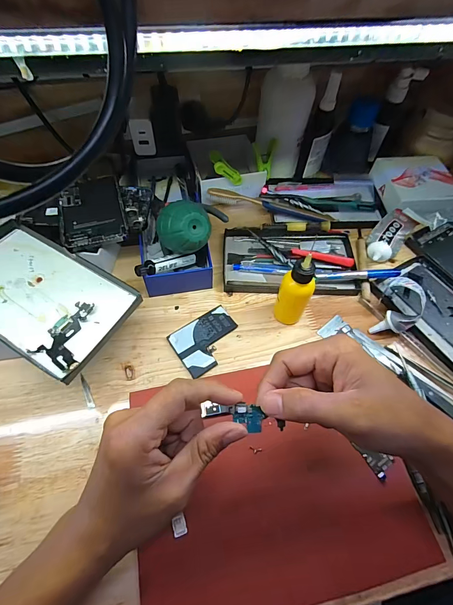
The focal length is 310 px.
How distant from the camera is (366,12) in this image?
14.4 cm

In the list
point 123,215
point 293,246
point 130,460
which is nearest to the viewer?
point 130,460

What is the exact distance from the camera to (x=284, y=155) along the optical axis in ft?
1.51

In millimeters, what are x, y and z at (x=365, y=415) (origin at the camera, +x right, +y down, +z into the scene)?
(87, 70, 197)

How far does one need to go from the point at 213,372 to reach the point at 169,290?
117 mm

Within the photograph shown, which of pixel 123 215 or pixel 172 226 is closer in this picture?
pixel 172 226

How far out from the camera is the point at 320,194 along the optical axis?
1.641ft

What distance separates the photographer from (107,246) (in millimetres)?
409

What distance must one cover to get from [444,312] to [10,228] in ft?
1.76

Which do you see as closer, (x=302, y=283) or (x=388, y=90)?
(x=302, y=283)

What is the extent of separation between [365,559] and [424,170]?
495 mm

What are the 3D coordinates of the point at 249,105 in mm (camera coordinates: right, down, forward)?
(33, -277, 443)

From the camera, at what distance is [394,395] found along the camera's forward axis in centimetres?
21.1

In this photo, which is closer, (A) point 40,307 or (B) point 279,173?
(A) point 40,307

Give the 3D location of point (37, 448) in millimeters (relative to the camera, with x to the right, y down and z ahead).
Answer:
(-180, 139, 299)

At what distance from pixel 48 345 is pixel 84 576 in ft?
0.62

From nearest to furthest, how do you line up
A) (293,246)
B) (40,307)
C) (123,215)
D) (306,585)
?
(306,585) < (40,307) < (123,215) < (293,246)

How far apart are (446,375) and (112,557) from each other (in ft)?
1.17

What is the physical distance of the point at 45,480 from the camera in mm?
286

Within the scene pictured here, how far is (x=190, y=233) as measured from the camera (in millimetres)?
342

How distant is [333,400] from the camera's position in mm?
201

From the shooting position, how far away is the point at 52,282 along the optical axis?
342 millimetres

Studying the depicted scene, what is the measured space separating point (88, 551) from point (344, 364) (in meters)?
0.20
